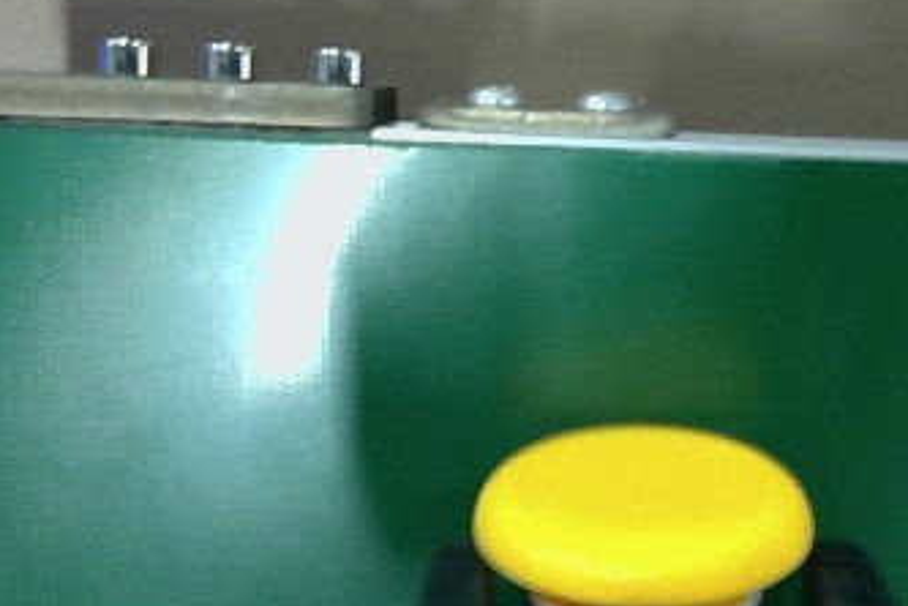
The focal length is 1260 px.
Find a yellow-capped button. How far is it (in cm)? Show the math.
Location: (642, 503)
Edge pixels: (477, 504), (807, 545)
Apparent span = sqrt((807 - 477)^2 + (545 - 504)^2) = 333 px
Actual span: about 3.9 cm
Distance from the camera = focal length * actual span / apparent span = 1260 * 3.9 / 333 = 14.8 cm
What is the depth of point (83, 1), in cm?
23.2
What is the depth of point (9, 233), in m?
0.166
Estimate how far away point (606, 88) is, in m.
0.232
